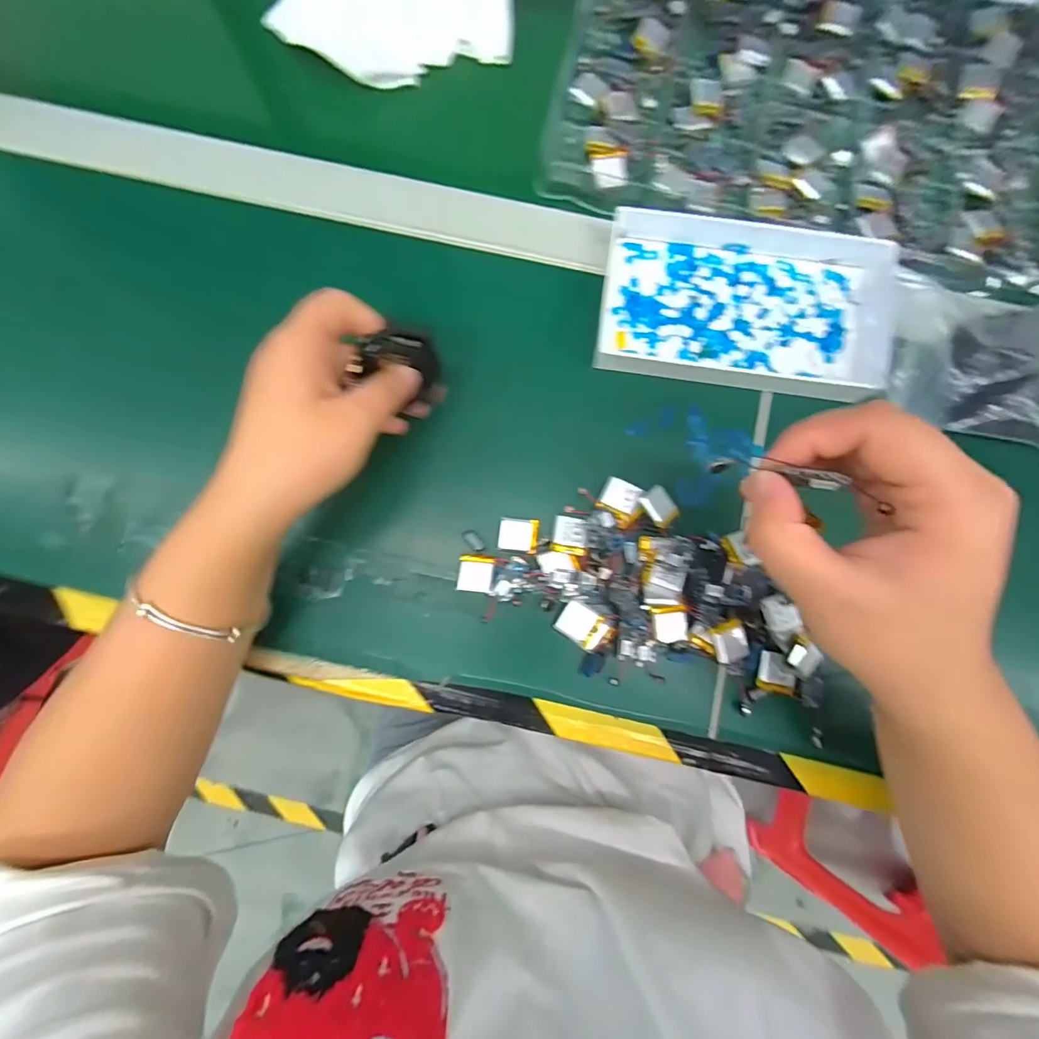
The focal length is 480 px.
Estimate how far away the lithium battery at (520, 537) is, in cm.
29.7
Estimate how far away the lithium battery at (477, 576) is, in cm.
29.5
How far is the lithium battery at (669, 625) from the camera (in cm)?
28.8
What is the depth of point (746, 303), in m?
0.295
